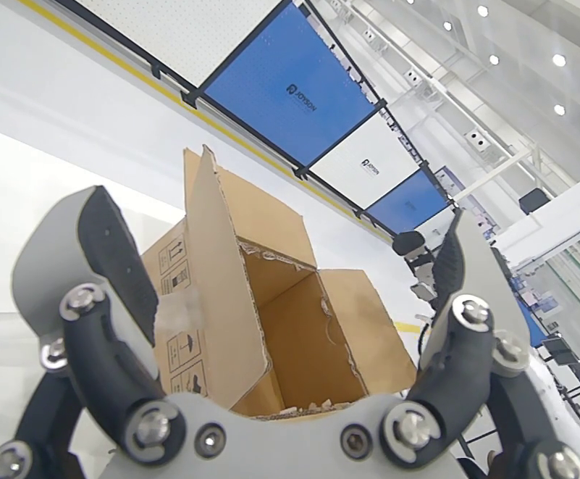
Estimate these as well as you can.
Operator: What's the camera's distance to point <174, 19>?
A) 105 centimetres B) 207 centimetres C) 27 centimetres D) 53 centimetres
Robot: B)
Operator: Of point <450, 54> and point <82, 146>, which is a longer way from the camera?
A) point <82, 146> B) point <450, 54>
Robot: B)
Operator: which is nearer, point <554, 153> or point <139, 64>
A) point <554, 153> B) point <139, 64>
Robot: B)
